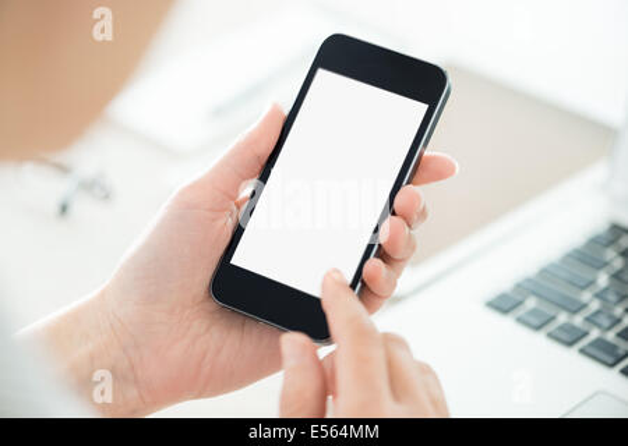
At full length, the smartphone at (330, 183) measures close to 4.7 in.
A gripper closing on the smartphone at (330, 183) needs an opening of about 2.1 in.
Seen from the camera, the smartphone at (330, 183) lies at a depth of 19.4 in.
